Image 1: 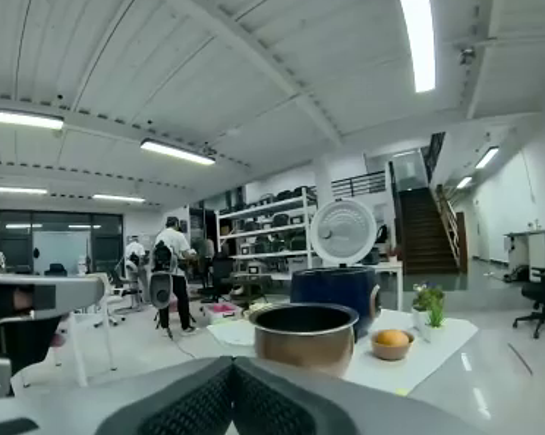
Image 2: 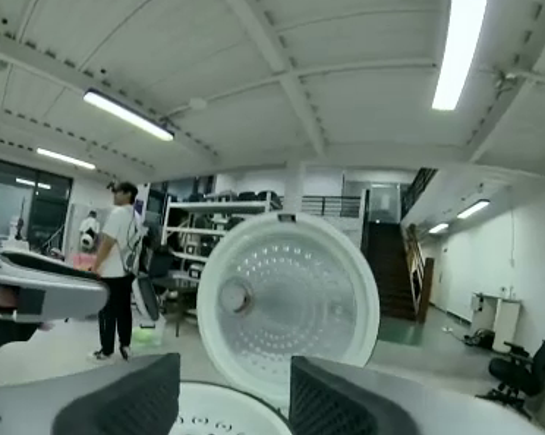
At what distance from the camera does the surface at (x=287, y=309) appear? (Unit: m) 0.29
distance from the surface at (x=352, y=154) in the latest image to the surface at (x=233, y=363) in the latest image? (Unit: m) 3.23
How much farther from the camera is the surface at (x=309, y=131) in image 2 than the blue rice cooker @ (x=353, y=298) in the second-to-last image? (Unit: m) 2.06
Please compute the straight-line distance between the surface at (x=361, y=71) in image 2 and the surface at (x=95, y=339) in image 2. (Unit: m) 3.80
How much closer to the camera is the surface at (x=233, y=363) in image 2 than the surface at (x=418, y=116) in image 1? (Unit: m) 2.79
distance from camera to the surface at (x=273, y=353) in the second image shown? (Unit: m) 0.27
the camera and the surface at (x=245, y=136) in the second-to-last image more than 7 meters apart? Nope
